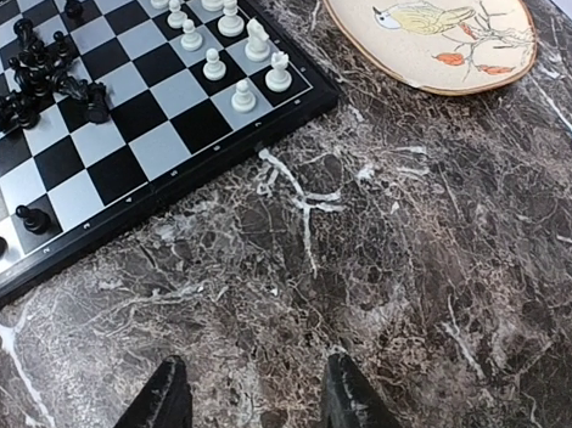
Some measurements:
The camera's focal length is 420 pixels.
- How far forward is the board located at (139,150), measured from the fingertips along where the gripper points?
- Approx. 181 mm
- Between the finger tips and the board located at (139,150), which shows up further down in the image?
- The finger tips
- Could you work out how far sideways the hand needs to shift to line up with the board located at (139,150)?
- 77 mm to the left
